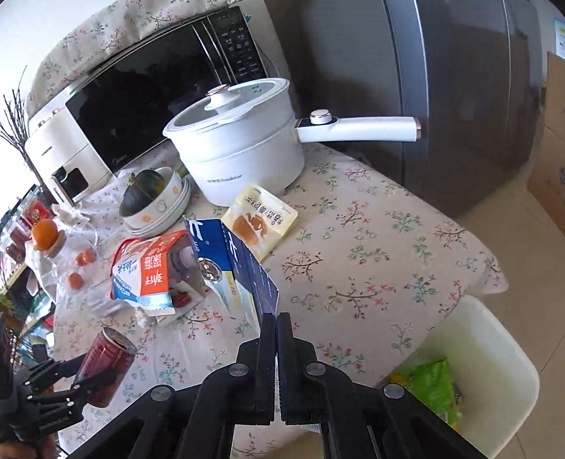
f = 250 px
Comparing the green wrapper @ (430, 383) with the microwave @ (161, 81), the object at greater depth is the microwave.
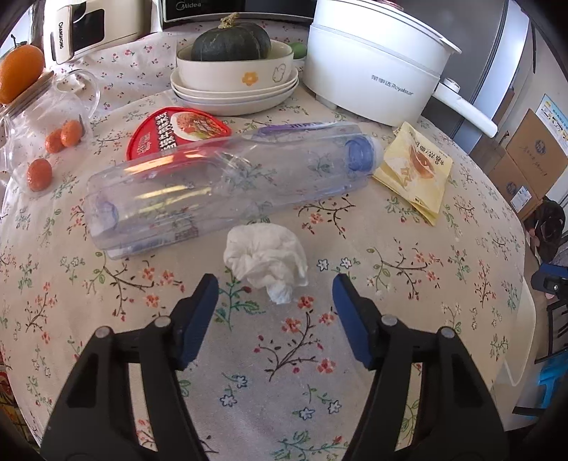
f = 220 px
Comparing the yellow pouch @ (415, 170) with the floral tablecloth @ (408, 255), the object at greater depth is the yellow pouch.
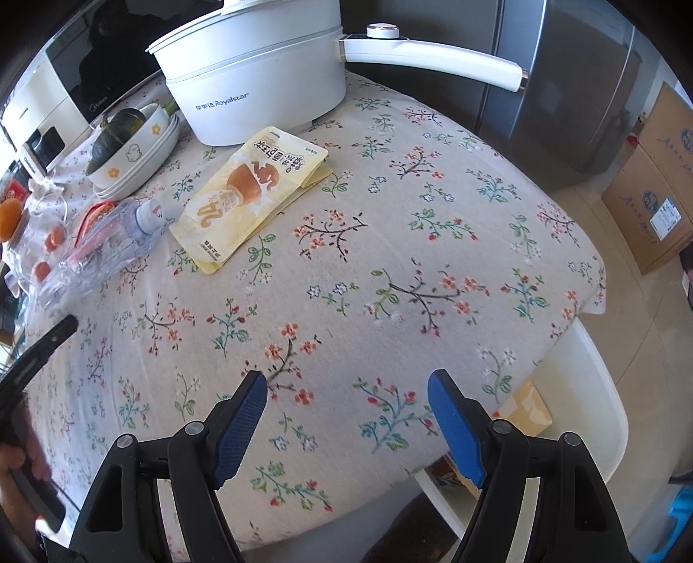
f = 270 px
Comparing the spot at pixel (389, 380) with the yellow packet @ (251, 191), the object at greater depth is the yellow packet @ (251, 191).
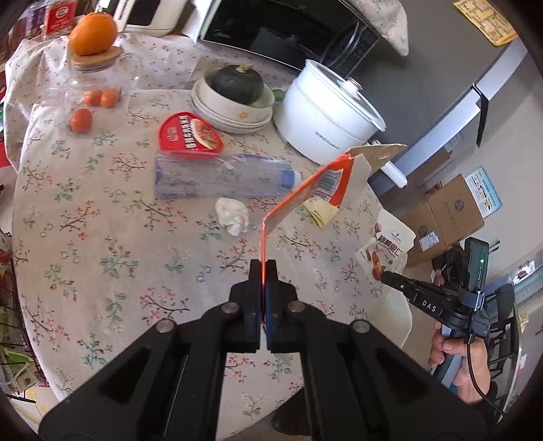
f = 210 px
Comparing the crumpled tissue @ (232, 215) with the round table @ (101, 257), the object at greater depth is the crumpled tissue.
